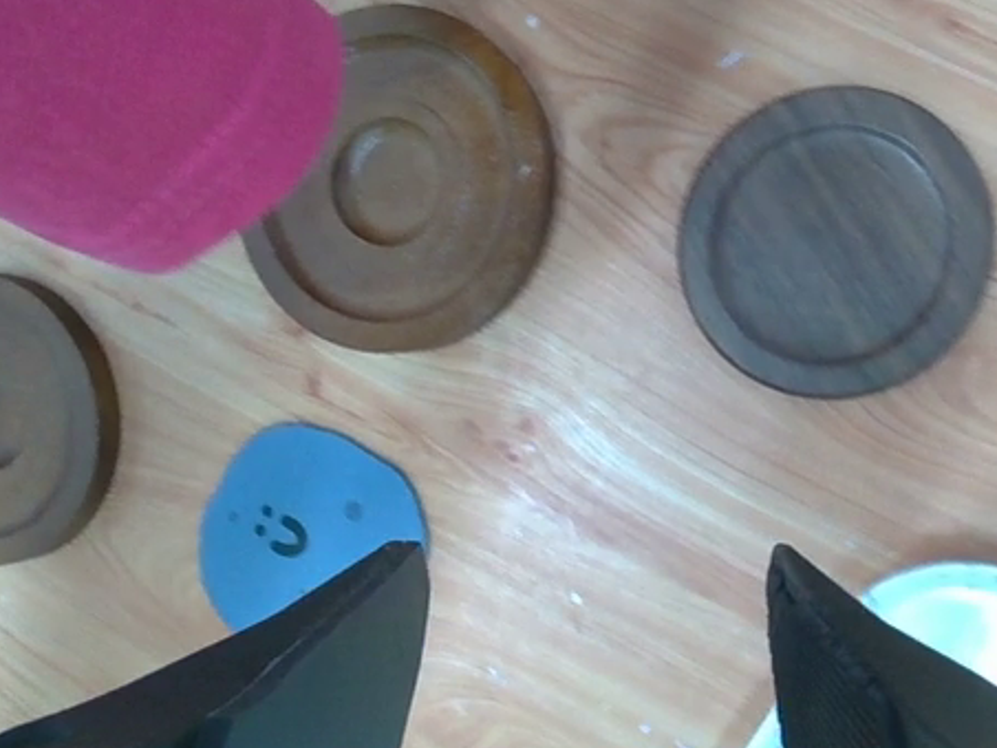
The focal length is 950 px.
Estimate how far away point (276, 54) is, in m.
0.163
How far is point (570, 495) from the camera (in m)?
0.308
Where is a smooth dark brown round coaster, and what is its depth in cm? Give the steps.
Location: (837, 234)
Edges: (680, 241), (993, 241)
Span in the image = 993 - 680 = 313 px
Real span ≈ 9.0 cm
Depth = focal length * real span / span in the image = 950 * 9.0 / 313 = 27.3 cm
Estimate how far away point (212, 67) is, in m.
0.152
